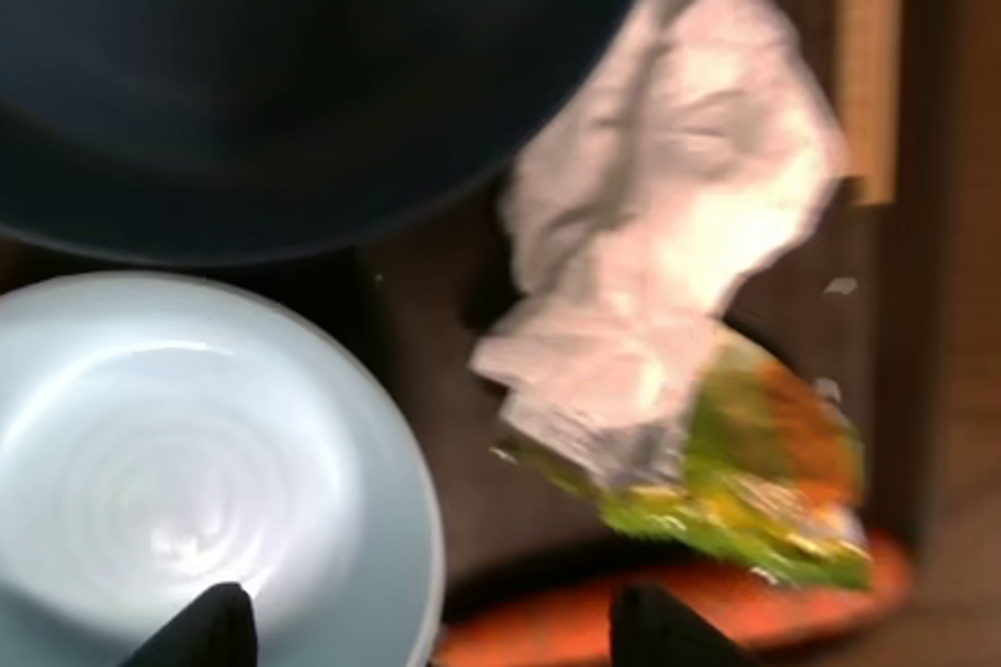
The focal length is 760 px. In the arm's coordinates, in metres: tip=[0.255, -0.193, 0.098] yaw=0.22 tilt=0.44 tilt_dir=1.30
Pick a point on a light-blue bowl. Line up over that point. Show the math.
Light-blue bowl: at (128, 443)
Spot straight below the gripper: (348, 459)
Offset right in the picture ≈ -0.054 m
Offset up in the picture ≈ 0.004 m
Picture right, in the arm's axes = (cos(yaw), sin(yaw)) = (cos(0.22), sin(0.22)) = (0.976, 0.218)
Picture up, in the arm's axes = (-sin(yaw), cos(yaw)) = (-0.218, 0.976)
Move = offset right · picture right + offset up · picture up = -0.054 · (0.976, 0.218) + 0.004 · (-0.218, 0.976) = (-0.054, -0.008) m
Target = tip + move = (0.255, -0.193) + (-0.054, -0.008) = (0.201, -0.201) m
Length of the move = √((-0.054)² + (-0.008)²) = 0.055 m
Lined up already (within 0.02 m)? 0.055 ≥ 0.02, so no
